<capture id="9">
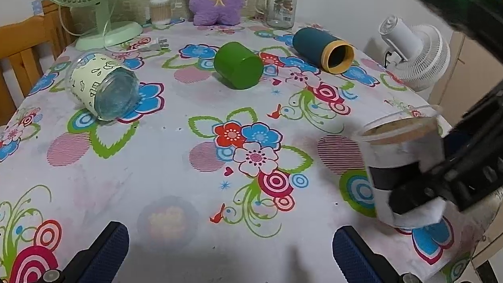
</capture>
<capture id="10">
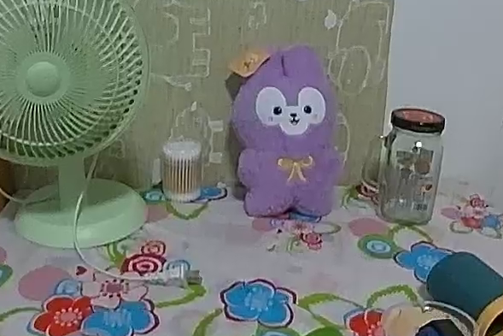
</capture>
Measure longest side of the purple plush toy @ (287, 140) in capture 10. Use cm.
22 cm.
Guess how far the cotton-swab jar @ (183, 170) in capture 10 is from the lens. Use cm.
72 cm.
